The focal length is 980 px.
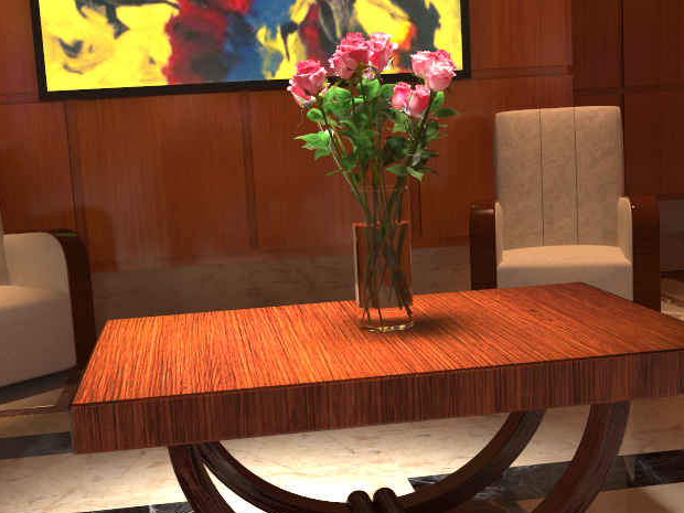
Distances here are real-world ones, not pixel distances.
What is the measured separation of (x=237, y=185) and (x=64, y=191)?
799mm

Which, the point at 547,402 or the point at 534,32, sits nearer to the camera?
the point at 547,402

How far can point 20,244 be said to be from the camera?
3.99 metres

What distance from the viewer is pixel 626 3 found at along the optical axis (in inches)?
278

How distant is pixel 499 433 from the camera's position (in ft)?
7.51

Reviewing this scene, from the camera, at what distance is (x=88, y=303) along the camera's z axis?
3904 mm

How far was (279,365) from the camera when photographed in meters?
1.75

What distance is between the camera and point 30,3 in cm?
431

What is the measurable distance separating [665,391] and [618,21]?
5880 mm

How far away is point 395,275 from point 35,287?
7.93 feet

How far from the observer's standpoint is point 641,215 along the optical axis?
151 inches

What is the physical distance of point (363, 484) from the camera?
2.60 metres

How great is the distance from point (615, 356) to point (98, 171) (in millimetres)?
3287

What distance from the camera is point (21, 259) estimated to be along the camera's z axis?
13.1ft

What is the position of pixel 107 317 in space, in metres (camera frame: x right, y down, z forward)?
(-1.12, 0.29, 4.64)

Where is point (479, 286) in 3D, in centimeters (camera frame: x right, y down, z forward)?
(55, 12, 396)

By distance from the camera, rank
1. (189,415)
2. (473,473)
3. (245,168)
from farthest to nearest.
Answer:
1. (245,168)
2. (473,473)
3. (189,415)

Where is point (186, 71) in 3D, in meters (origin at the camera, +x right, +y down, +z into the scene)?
(-0.71, -0.84, 4.46)

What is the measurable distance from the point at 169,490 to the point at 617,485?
118cm

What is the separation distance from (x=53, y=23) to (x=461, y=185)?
2041 mm

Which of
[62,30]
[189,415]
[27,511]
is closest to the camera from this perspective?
[189,415]

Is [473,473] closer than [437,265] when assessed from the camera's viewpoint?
Yes

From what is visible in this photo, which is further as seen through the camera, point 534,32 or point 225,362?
point 534,32
